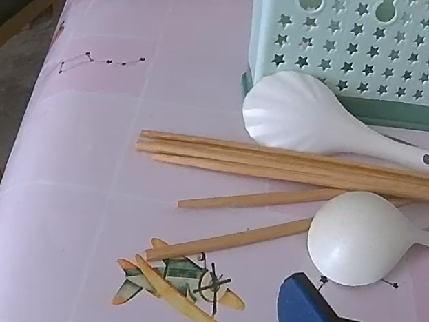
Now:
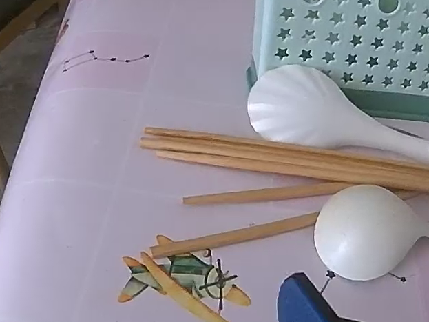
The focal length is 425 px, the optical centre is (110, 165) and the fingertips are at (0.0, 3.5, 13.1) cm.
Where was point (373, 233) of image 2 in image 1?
[367, 239]
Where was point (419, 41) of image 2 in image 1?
[414, 51]
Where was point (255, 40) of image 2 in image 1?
[251, 46]
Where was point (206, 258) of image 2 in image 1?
[200, 262]
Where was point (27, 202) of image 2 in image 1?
[20, 204]
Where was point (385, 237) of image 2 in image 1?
[379, 243]
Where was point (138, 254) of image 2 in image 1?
[133, 256]
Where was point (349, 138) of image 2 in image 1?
[344, 145]
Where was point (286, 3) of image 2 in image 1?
[284, 10]
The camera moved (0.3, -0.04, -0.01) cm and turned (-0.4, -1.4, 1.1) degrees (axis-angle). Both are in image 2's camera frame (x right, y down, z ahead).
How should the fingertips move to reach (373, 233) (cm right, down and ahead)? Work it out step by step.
Match in image 1: (367, 239)
Lens distortion: too large to triangulate
Depth by eye ~ 17.7 cm
Right of the camera ~ 12.9 cm
Down from the camera ~ 3.3 cm
From the fingertips = (right, down, depth) - fingertips = (12.9, 3.3, 17.7) - (0.0, 3.5, 13.1) = (12.9, -0.2, 4.6) cm
Between the fingers? no
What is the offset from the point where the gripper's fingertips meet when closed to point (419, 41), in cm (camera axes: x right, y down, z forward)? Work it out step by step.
Match in image 1: (414, 51)
Lens distortion: too large to triangulate
Depth by eye ~ 22.5 cm
Right of the camera ~ 21.2 cm
Down from the camera ~ -8.5 cm
From the fingertips = (right, down, depth) - fingertips = (21.2, -8.5, 22.5) - (0.0, 3.5, 13.1) = (21.2, -12.0, 9.4) cm
Between the fingers? no
